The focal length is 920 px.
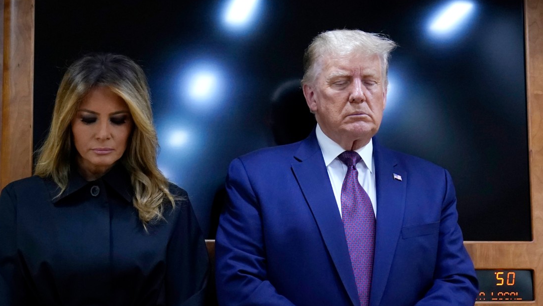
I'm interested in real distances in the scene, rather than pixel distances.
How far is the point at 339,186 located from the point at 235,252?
473 mm

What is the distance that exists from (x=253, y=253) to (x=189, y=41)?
3.36 feet

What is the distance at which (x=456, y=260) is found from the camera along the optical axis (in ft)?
10.0

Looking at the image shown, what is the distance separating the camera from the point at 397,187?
3128 millimetres

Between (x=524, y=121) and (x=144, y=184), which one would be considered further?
(x=524, y=121)

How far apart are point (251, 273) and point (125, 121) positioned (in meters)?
0.68

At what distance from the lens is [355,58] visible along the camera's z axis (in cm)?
321

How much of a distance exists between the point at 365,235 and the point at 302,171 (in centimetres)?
31

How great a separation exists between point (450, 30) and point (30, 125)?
1.69 metres

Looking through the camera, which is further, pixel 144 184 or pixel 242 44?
pixel 242 44

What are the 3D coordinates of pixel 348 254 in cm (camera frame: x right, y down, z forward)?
(25, 33, 296)

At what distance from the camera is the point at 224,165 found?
11.6ft

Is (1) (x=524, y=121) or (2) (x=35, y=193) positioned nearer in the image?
(2) (x=35, y=193)

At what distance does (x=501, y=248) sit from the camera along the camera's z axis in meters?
3.51

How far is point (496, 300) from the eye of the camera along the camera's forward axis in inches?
136

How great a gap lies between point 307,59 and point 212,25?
0.46 m

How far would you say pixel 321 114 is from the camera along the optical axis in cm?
324

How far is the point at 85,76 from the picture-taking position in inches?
122

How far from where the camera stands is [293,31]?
3666mm

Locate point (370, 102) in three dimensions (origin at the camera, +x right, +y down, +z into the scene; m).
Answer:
(0.34, -0.18, 3.17)

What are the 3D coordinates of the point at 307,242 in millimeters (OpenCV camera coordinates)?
(117, 293, 2978)
